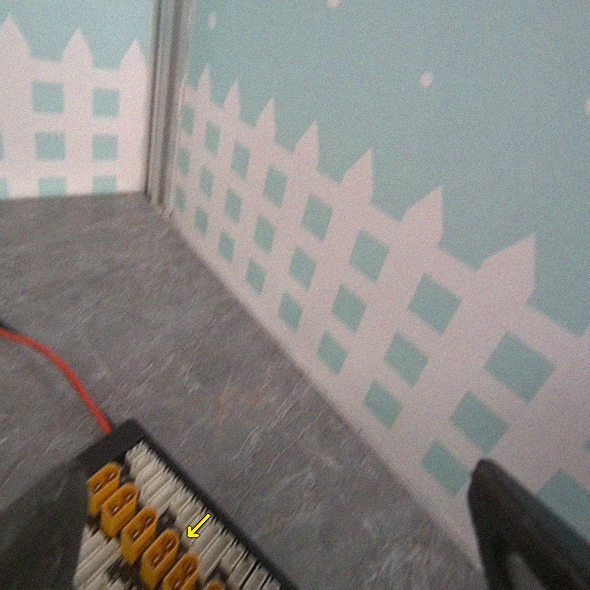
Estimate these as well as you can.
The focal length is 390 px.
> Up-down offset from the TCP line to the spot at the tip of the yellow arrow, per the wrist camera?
down 97 millimetres
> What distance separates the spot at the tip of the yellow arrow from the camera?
182 millimetres
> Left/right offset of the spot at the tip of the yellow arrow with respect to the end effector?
left 47 millimetres
